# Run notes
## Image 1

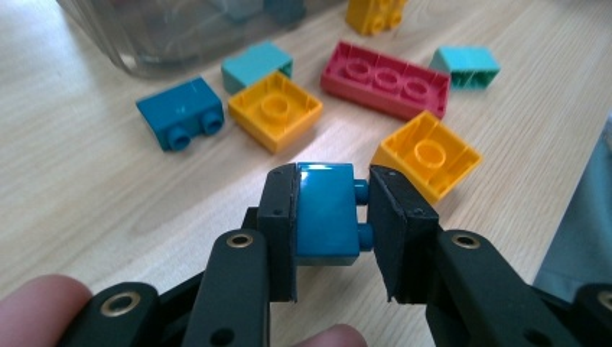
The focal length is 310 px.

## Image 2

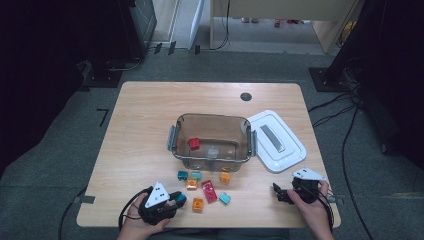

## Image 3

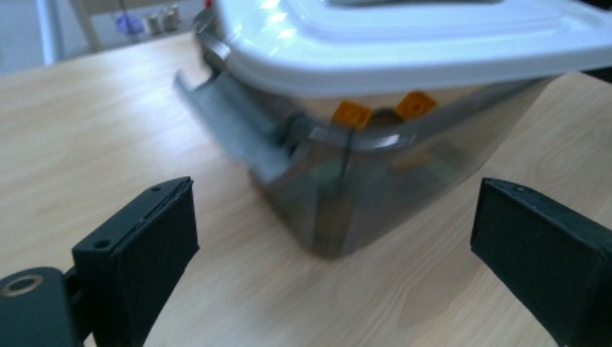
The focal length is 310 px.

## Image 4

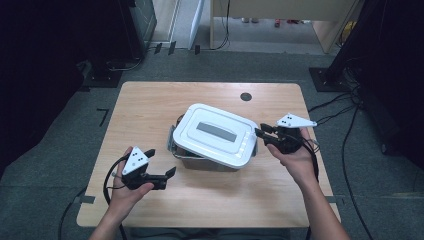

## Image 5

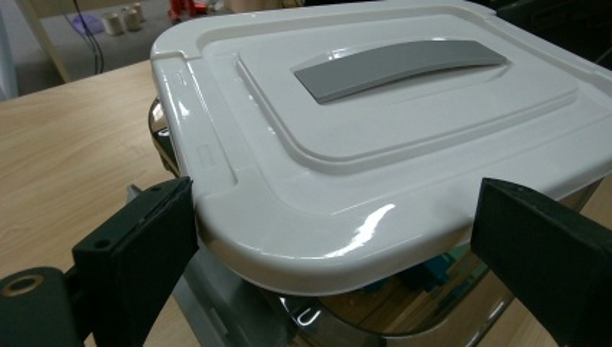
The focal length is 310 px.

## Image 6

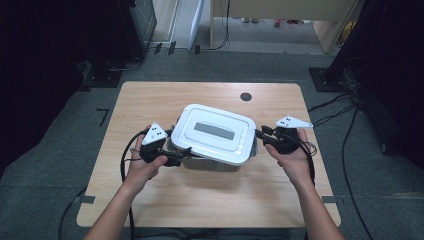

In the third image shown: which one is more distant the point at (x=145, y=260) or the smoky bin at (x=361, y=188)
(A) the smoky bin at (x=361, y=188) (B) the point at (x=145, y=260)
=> A
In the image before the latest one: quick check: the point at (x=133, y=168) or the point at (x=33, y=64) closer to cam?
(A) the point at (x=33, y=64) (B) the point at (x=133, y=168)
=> B
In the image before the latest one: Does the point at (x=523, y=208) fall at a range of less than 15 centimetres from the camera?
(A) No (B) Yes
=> B
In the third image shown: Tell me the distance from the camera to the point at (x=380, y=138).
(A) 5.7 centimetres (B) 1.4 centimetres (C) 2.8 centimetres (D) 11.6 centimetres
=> D
